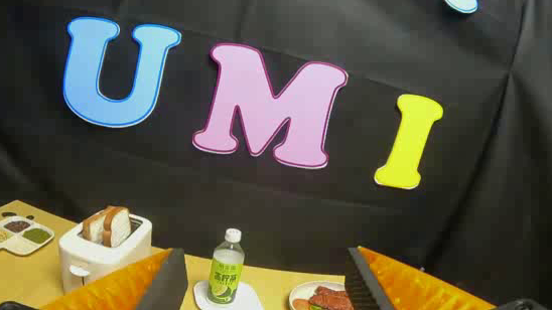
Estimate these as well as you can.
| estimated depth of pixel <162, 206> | 88 cm |
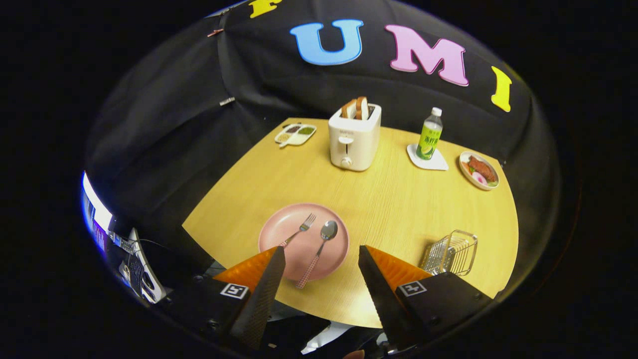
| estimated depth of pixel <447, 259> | 24 cm |
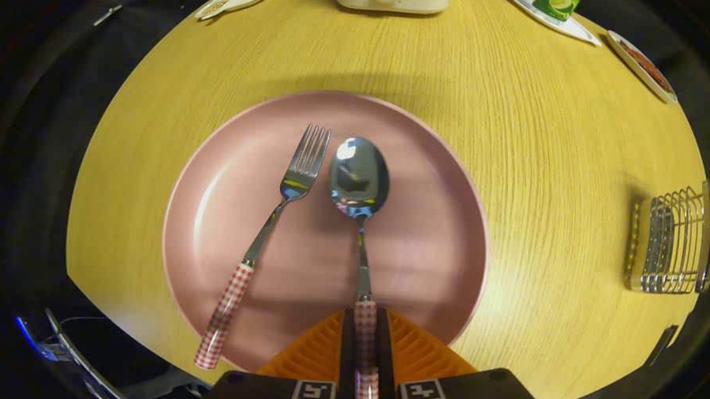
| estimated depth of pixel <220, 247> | 17 cm |
